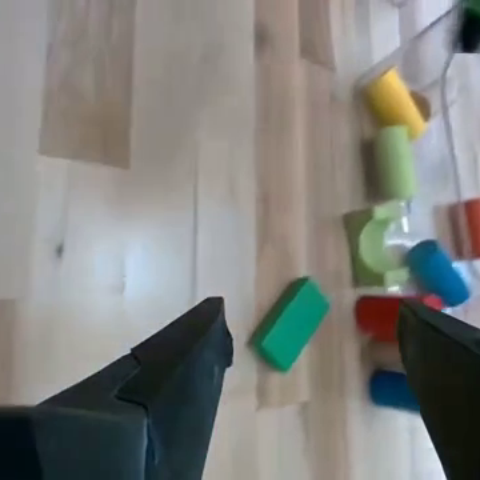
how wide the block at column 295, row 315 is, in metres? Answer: 0.033 metres.
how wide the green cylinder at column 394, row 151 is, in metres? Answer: 0.030 metres.
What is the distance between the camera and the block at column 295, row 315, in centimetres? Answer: 28.7 centimetres.
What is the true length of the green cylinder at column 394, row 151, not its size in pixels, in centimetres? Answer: 5.9 centimetres.
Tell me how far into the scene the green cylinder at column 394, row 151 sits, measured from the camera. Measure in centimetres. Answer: 35.6 centimetres.
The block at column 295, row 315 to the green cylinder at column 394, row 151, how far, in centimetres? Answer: 16.4 centimetres.
